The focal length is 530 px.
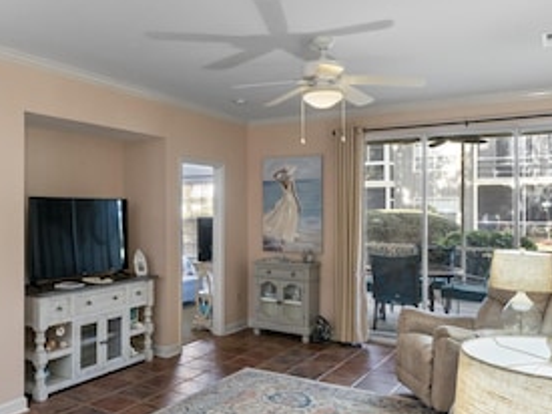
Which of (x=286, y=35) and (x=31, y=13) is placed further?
(x=286, y=35)

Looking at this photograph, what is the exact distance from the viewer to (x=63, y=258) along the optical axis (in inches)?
172

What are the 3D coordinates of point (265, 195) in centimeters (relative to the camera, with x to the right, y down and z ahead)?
(-18, -13, 664)

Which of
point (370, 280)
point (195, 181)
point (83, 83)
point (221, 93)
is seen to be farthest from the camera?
point (195, 181)

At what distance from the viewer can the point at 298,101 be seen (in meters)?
5.74

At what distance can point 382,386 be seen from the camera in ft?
15.3

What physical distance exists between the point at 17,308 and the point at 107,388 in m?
1.08

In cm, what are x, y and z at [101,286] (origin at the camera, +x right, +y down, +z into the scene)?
(-155, 70, 446)

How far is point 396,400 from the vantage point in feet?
13.9

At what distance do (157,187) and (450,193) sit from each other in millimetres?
3054

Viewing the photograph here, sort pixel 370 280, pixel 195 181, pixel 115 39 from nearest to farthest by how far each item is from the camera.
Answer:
1. pixel 115 39
2. pixel 370 280
3. pixel 195 181

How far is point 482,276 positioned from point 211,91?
3310mm

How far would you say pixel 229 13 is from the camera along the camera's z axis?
122 inches

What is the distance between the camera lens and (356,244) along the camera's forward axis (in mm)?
6061

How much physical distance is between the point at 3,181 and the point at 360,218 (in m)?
3.80

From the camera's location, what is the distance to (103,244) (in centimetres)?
481

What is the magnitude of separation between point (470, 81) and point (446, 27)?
1.58 m

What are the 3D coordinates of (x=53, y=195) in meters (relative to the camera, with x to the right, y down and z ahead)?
(-2.07, -0.10, 4.66)

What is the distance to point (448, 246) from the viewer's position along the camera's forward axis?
5954mm

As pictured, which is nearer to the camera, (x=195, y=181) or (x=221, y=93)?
(x=221, y=93)

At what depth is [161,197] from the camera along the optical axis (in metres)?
5.23

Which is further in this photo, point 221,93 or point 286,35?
point 221,93

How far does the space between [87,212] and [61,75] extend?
1254 millimetres
